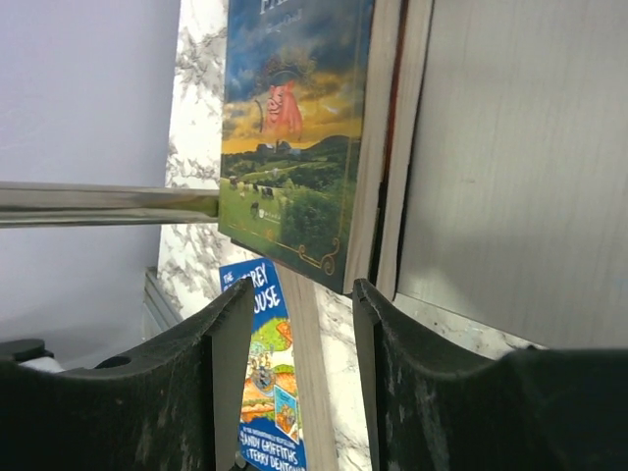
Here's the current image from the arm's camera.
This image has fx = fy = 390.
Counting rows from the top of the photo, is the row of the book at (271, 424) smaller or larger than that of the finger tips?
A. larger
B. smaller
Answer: A
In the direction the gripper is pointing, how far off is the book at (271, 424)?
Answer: 1.3 centimetres
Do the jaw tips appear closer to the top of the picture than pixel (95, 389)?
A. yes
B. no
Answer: A
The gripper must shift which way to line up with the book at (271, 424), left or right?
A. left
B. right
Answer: A
